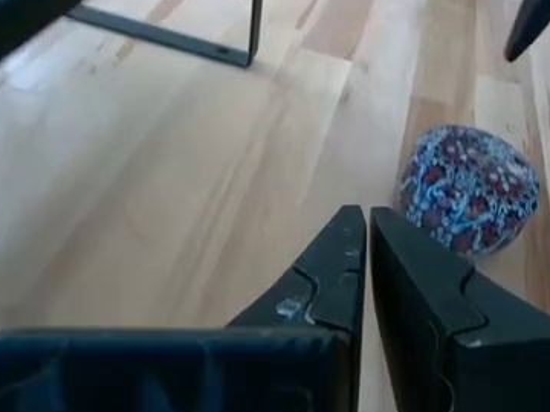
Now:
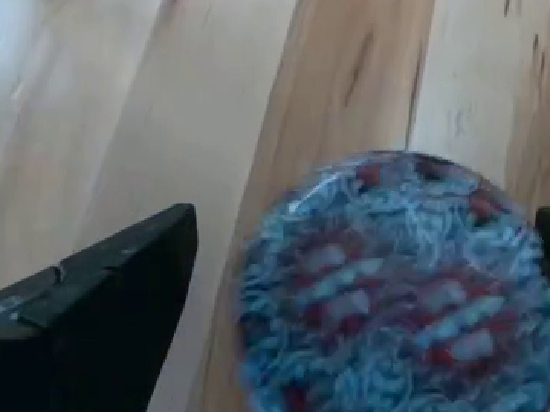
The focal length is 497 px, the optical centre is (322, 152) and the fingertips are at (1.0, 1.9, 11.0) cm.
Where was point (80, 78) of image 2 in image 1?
[299, 122]
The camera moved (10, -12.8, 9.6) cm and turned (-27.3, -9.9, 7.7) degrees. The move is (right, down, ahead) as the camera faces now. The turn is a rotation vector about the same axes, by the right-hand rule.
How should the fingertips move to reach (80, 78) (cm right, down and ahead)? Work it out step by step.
Same point in image 1: (299, 122)
Lens distortion: small
Corrected for the turn = (299, 122) rotated by (27.3, 9.9, -7.7) degrees = (367, -147)
Shift in x = 367 - 80 = 287 px
Pixels from centre = 367 - 322 = 45 px
Depth = (focal length · move right - pixels from centre · move ahead) / shift = (497 · 10 - 45 · 9.6) / 287 = (4970 - 432) / 287 = 4538 / 287 = 15.8 cm
Right of the camera = (x - centre x) · depth / focal length = (80 - 322) · 15.8 / 497 = -7.7 cm
Down from the camera = (y - centre y) · depth / focal length = (78 - 152) · 15.8 / 497 = -2.4 cm
Offset = (right, down, depth) - fingertips = (-7.7, -2.4, 15.8) - (1.0, 1.9, 11.0) = (-8.7, -4.3, 4.8) cm
Between the fingers? no
